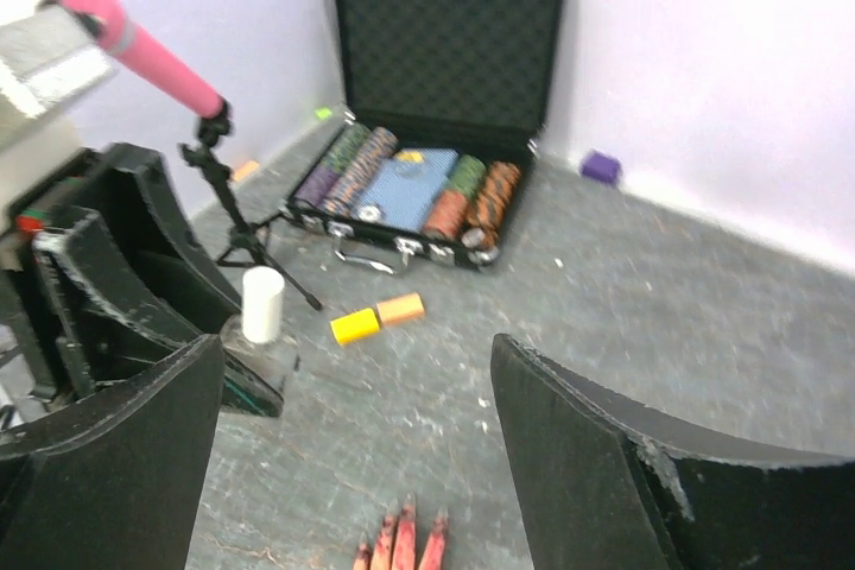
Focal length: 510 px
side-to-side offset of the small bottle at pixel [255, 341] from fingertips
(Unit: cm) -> 4.4cm left, approximately.
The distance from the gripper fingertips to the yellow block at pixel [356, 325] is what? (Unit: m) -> roughly 0.434m
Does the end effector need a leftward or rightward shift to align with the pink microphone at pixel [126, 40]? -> Left!
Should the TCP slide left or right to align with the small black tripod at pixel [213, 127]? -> Left.
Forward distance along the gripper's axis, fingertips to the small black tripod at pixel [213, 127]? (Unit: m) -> I'd say 0.376m.
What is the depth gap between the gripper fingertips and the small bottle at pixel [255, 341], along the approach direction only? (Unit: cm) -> Close to 3.8cm.
